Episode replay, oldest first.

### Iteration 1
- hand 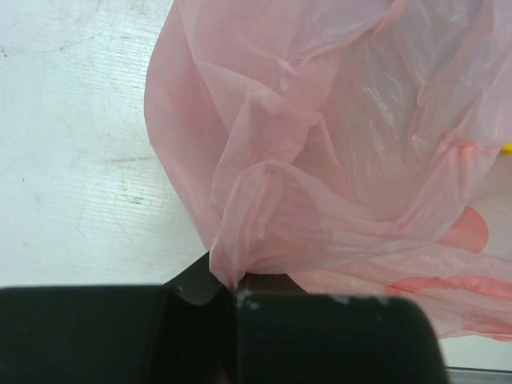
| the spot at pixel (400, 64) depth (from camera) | 21.1 centimetres |
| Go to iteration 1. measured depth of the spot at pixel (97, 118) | 23.5 centimetres |
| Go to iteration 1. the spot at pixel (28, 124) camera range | 23.0 centimetres |

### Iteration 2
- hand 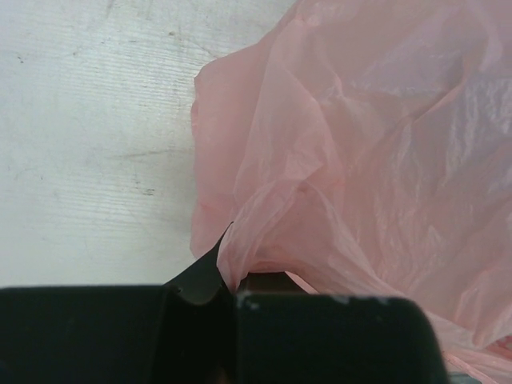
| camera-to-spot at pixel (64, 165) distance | 25.5 centimetres |
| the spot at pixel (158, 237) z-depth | 28.4 centimetres |
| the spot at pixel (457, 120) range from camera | 25.7 centimetres |
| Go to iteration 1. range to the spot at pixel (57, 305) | 3.3 centimetres |
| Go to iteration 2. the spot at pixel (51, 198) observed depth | 25.9 centimetres |
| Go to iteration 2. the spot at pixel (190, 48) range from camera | 25.5 centimetres |
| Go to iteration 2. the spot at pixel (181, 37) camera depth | 25.2 centimetres |
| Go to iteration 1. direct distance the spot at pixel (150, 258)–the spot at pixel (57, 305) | 24.7 centimetres |
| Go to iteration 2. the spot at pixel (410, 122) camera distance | 25.8 centimetres |
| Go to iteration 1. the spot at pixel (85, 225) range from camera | 25.3 centimetres |
